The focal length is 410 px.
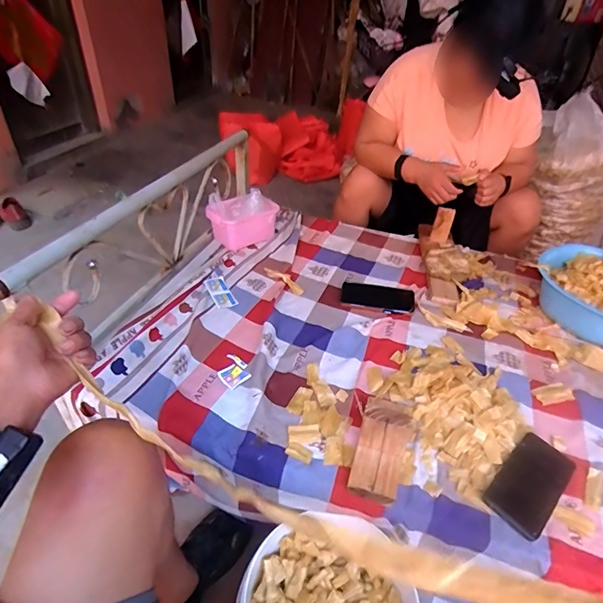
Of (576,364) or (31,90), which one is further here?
(31,90)

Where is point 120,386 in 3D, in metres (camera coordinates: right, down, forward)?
(-0.307, 0.145, 0.689)

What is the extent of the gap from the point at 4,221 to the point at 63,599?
1.476 m

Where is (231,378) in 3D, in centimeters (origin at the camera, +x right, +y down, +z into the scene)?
(-12.4, 13.6, 71.7)

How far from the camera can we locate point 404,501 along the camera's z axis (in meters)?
0.574

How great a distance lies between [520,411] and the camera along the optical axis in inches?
27.01

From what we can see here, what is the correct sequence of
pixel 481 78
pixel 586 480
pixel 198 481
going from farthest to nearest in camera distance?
pixel 481 78
pixel 198 481
pixel 586 480

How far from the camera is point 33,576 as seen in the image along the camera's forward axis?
39.3 centimetres

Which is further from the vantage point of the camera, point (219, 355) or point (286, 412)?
point (219, 355)

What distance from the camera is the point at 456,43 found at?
971 mm

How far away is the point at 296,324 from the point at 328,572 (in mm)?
433

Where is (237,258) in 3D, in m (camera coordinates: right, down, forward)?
(-0.159, -0.106, 1.013)

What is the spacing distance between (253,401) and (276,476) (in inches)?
4.84

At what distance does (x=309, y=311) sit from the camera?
0.878 metres

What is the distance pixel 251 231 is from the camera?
1.031 m

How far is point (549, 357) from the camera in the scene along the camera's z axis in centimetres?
79.4

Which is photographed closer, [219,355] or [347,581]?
[347,581]

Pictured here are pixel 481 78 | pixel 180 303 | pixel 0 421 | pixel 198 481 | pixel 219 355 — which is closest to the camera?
pixel 0 421

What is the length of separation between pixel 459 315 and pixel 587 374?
0.813 ft

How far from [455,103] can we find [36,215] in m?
1.597

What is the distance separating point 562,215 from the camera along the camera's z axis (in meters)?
1.348

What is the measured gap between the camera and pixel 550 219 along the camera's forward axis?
1369mm

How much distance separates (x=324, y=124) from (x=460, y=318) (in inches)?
77.01
